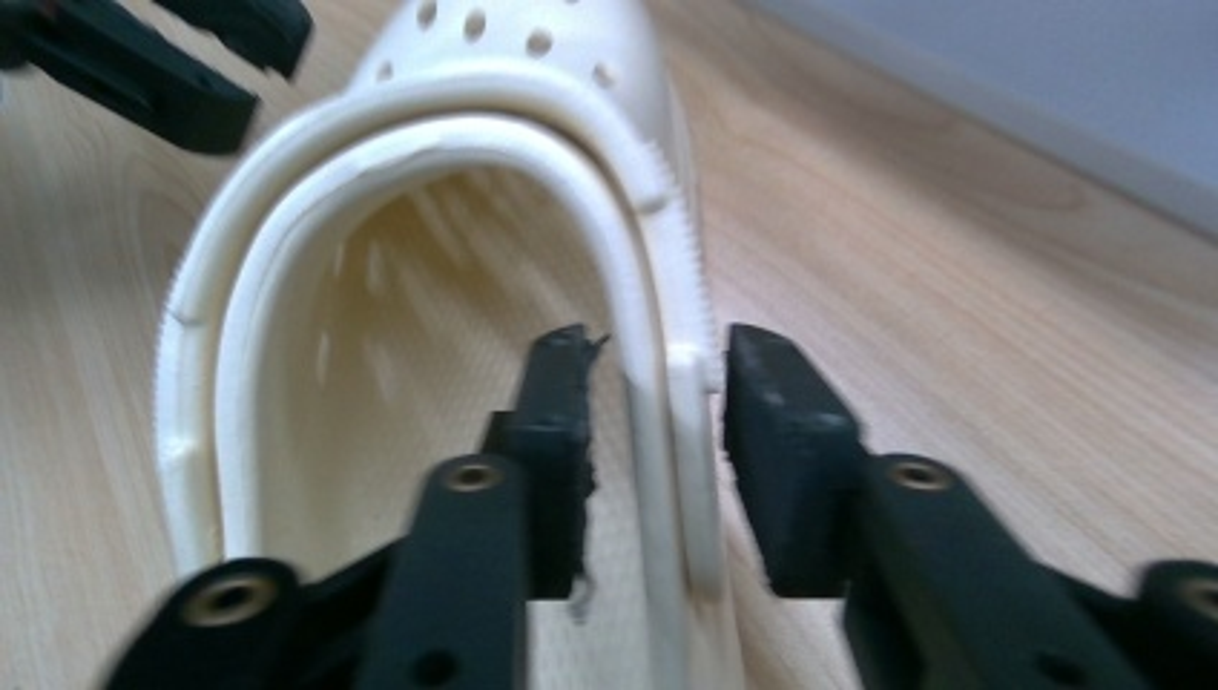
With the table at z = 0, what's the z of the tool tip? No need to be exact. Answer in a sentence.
The drop is 5 centimetres.
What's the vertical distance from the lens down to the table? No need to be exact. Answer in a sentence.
It's 16 centimetres up.
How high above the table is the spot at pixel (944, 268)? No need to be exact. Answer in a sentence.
It's 0 centimetres up.
